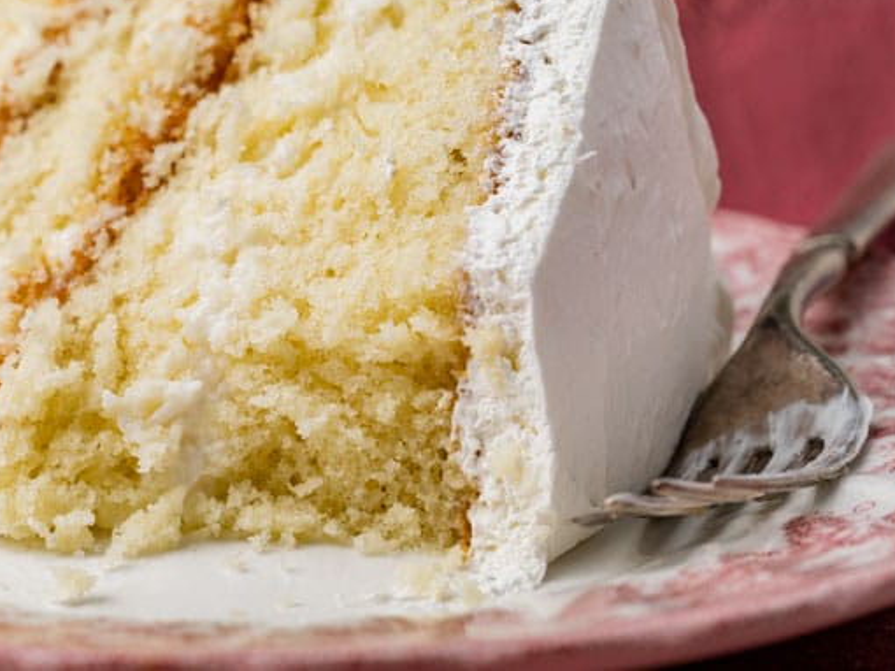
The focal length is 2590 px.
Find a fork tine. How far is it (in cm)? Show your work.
Location: (704, 490)
Edge pixels: (650, 487), (766, 490)
Size in the image = √((766 - 650)² + (490 - 487)²) = 116 px
Real size ≈ 1.3 cm
Distance = focal length · real size / size in the image = 2590 · 1.3 / 116 = 29.0 cm
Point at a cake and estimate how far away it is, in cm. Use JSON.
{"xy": [253, 220], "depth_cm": 30.3}
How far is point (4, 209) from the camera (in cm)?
32.3
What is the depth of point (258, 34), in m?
0.322
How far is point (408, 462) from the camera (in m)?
0.296
